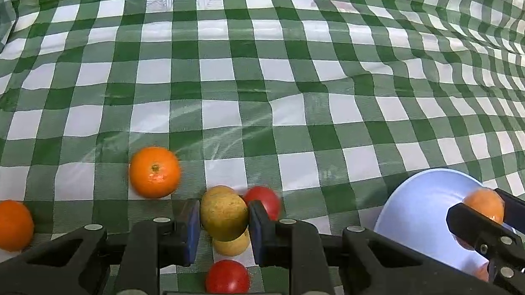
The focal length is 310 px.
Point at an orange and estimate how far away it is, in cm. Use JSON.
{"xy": [153, 166], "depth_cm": 21.3}
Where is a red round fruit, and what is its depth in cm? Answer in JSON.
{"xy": [228, 276], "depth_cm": 18.0}
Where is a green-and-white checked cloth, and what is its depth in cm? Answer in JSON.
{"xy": [322, 25], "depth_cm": 34.8}
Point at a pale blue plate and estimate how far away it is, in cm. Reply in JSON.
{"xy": [413, 215], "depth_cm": 22.8}
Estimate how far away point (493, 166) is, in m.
0.273
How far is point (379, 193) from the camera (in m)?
0.244
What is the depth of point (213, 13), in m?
0.351
